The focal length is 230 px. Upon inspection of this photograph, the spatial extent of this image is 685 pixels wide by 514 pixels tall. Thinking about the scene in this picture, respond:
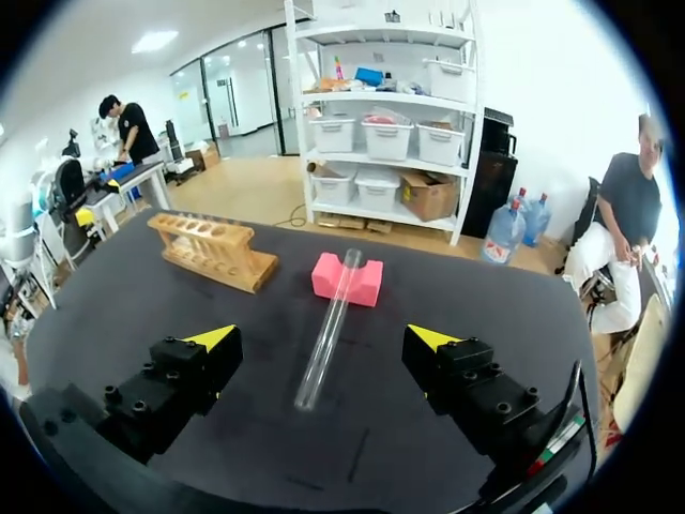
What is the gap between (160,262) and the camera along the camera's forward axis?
0.35m

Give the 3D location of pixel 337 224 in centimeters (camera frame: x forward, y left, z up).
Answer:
(174.3, -6.9, 19.3)

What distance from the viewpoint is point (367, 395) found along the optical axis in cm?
18.3

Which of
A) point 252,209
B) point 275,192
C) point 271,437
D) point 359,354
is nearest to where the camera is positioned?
point 271,437

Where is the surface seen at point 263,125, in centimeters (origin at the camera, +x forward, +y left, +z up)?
(410.9, 136.1, 259.1)

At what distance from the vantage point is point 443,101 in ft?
3.13

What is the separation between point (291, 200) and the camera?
7.252 feet

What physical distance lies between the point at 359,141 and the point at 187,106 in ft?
13.79

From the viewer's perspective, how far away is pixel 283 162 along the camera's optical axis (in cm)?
320.6

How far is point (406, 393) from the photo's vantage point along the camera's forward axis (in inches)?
7.07

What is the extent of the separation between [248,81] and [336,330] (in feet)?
15.08

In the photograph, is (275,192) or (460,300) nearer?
(460,300)

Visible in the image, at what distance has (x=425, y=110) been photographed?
1389 millimetres

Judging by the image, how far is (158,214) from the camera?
330 millimetres

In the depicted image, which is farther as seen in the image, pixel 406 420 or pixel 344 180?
pixel 344 180

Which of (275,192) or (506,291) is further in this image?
(275,192)

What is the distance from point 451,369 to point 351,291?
0.20 metres

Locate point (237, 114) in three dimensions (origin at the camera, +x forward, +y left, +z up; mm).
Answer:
(3721, 1856, 2742)

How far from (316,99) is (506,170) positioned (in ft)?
4.50

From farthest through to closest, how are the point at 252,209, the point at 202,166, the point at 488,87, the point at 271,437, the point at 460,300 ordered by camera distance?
1. the point at 202,166
2. the point at 252,209
3. the point at 488,87
4. the point at 460,300
5. the point at 271,437

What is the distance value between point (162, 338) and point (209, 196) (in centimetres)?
276.0

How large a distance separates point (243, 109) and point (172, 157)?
5.578 feet

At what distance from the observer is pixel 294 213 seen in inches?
79.16
